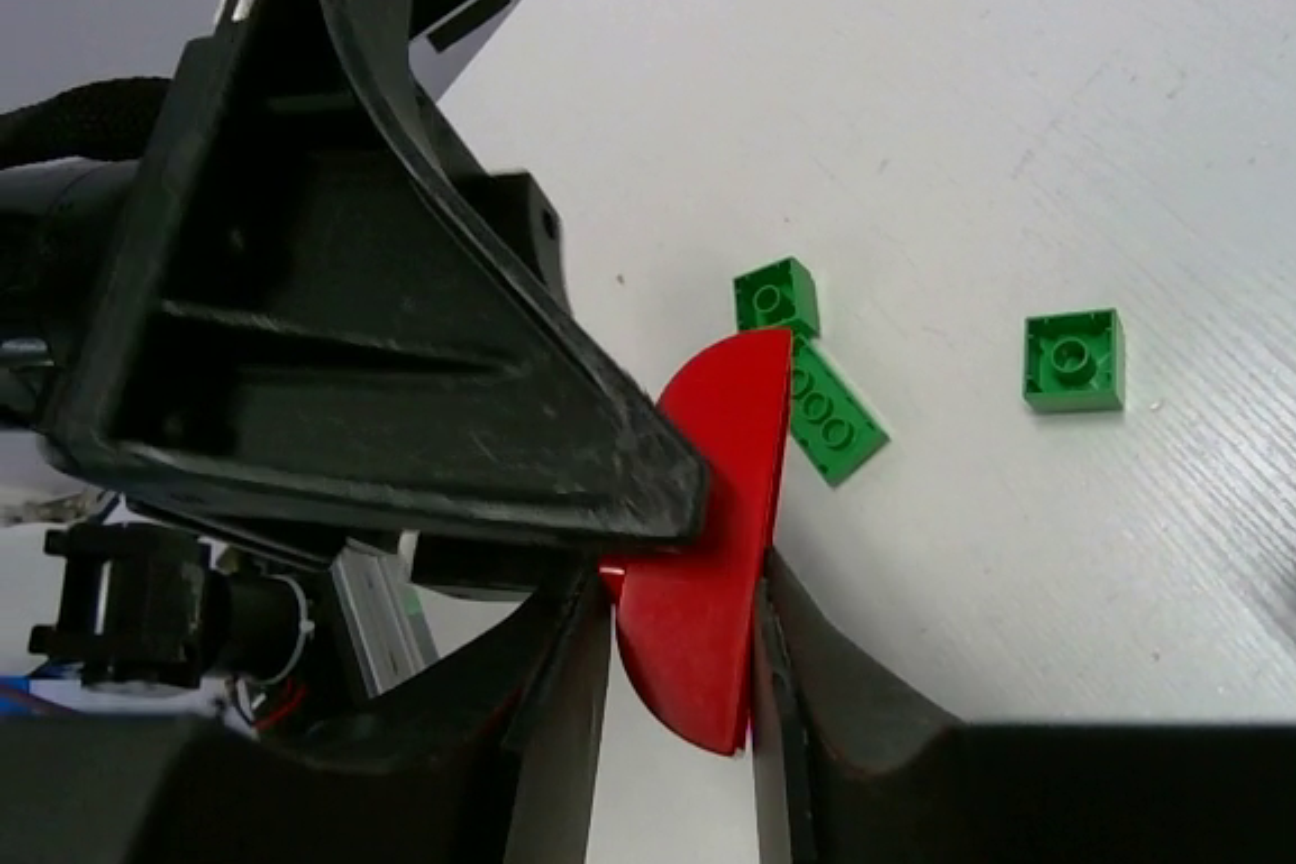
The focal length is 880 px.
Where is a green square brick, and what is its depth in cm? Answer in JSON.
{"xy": [1070, 348], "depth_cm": 32.3}
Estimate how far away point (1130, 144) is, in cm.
34.5
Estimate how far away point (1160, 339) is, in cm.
32.2
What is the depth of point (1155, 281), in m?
0.328
